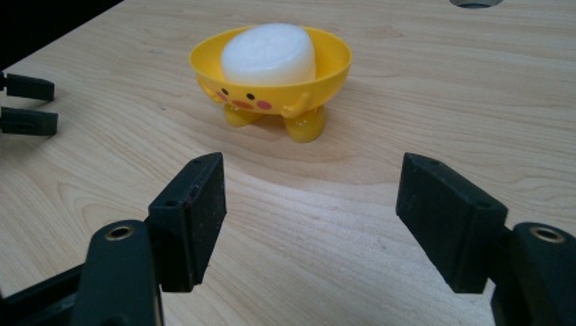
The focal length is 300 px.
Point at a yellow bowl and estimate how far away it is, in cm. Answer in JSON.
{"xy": [295, 101], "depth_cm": 18.6}
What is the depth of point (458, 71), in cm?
23.9
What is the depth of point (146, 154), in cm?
24.9
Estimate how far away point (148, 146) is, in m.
0.26
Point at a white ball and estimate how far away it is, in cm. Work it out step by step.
Position in the image: (266, 57)
Edges: (222, 54), (314, 54)
Size in the image = 314 - 222 = 92 px
True size ≈ 6.3 cm
Depth = focal length · true size / size in the image = 300 · 6.3 / 92 = 20.5 cm
